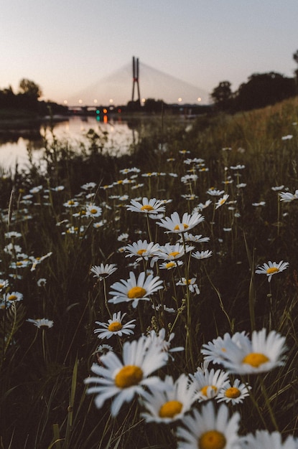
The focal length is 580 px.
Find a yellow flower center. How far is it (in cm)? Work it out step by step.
Pixel: (128, 376)
Edge pixels: (115, 383), (141, 370)
Size in pixels = √((141 − 115)² + (383 − 370)²) = 29 px
Real size ≈ 1.7 cm
Depth = focal length × real size ÷ size in pixels = 580 × 1.7 ÷ 29 = 34.0 cm
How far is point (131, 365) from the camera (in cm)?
33.6
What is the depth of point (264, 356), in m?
0.317
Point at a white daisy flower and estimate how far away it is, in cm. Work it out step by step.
Pixel: (126, 373)
Edge pixels: (95, 397), (161, 348)
Size in pixels = √((161 − 95)² + (397 − 348)²) = 82 px
Real size ≈ 4.6 cm
Depth = focal length × real size ÷ size in pixels = 580 × 4.6 ÷ 82 = 32.5 cm
